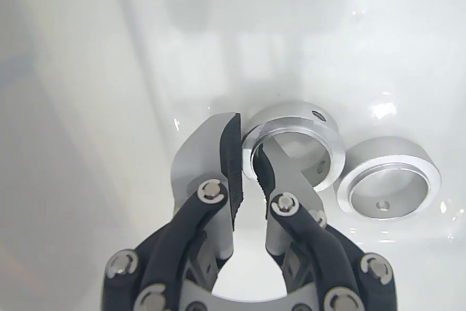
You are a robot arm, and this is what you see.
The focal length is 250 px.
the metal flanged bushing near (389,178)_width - 1.9 inches
